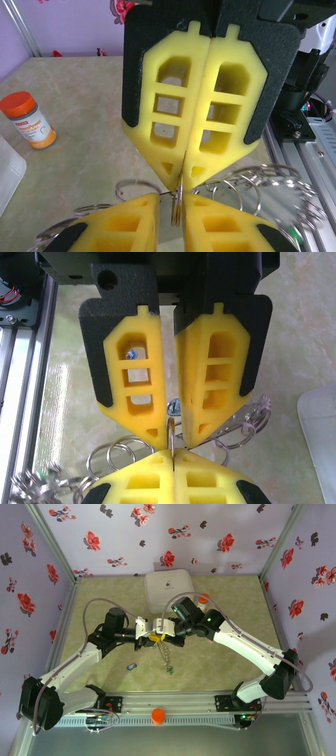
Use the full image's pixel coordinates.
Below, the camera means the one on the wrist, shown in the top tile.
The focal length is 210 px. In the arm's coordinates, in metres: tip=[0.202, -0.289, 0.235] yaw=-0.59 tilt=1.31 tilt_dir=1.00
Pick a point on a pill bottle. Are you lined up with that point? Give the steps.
Pill bottle: pixel (29, 121)
Where the gripper would land if it went straight down: (170, 190)
Gap right in the image ≈ -0.263 m
Gap up in the image ≈ 0.214 m
Image right, in the arm's axes = (cos(yaw), sin(yaw)) = (cos(-0.59), sin(-0.59)) = (0.831, -0.556)
Image up, in the arm's axes = (-sin(yaw), cos(yaw)) = (0.556, 0.831)
Move = gap right × image right + gap up × image up = -0.263 × (0.831, -0.556) + 0.214 × (0.556, 0.831) = (-0.100, 0.324) m
Goal = tip + move = (0.202, -0.289) + (-0.100, 0.324) = (0.102, 0.035) m
Length of the move = √((-0.100)² + 0.324²) = 0.339 m
Lined up (within 0.02 m)? 0.339 ≥ 0.02, so no
